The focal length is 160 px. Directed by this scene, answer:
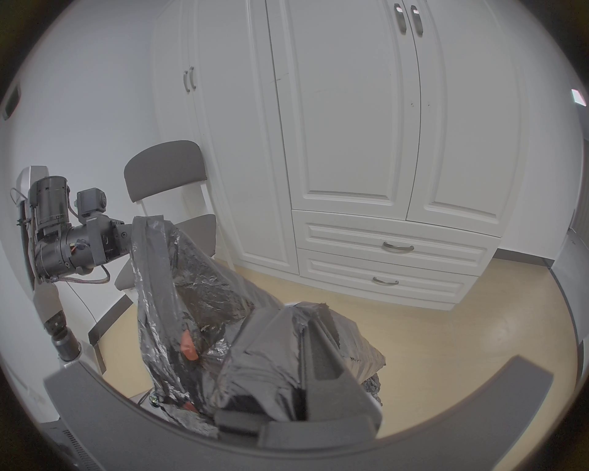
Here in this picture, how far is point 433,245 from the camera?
0.433 metres

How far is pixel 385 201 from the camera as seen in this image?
44.4 centimetres

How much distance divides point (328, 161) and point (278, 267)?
1.910ft

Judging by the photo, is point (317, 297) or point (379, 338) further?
point (317, 297)

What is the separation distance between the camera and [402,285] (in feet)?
1.879

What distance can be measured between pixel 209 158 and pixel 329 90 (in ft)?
1.813

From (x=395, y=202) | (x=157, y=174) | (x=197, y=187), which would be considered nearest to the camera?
(x=395, y=202)

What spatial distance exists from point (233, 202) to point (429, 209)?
2.498ft

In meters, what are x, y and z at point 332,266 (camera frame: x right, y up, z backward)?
(0.169, -0.129, -0.670)

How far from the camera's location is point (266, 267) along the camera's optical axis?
2.895 feet

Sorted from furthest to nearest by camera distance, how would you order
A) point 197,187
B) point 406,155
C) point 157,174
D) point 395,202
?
point 197,187
point 157,174
point 395,202
point 406,155

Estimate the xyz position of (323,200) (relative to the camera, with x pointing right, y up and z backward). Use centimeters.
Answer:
(10.0, 12.0, -52.4)

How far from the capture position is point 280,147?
479 mm

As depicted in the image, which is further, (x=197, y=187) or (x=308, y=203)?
(x=197, y=187)

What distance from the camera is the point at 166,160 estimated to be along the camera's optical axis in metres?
0.524

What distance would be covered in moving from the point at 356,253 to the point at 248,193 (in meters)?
0.500

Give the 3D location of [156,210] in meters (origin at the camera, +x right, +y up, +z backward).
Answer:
(-0.972, 0.180, -0.893)

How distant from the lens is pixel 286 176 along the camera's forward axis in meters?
0.528

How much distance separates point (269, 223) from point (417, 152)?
588 mm

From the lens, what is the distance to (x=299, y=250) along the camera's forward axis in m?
0.698

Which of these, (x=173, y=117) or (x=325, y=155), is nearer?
(x=325, y=155)

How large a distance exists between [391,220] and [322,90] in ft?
1.437

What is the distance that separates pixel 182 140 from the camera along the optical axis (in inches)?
20.83
